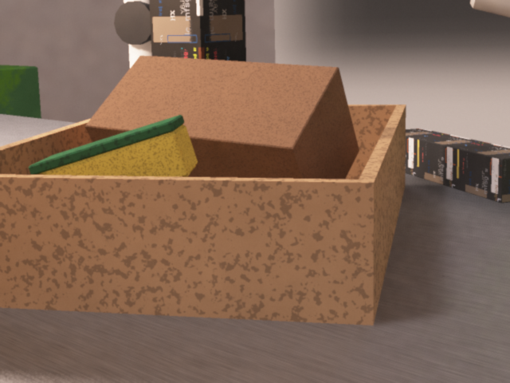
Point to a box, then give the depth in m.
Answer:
(459, 163), 0.795 m

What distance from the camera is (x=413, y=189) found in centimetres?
80.8

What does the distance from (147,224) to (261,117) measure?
17.4cm

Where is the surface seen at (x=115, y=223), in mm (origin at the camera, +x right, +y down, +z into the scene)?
(-75, 17, 480)

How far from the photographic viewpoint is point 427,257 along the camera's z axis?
0.586m

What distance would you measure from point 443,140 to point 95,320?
18.43 inches

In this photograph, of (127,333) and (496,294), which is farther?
(496,294)

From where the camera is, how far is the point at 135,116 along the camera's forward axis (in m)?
0.665

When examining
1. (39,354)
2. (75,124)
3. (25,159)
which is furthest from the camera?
(75,124)

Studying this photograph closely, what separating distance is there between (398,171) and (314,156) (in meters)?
0.106

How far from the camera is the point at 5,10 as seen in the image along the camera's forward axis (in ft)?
13.656

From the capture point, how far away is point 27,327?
1.546ft

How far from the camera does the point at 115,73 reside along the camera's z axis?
4.821 meters

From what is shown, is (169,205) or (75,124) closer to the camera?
(169,205)

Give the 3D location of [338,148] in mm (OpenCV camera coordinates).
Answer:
(61, -31, 660)

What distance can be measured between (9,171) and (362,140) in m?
0.343

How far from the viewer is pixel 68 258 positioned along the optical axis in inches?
19.30

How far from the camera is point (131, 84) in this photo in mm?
696
